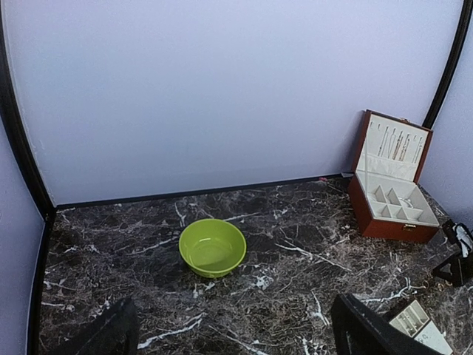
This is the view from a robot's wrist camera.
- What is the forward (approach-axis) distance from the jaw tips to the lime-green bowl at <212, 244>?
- 31 cm or so.
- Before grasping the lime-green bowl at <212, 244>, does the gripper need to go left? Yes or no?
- Yes
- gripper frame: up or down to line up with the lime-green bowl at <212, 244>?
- It's down.
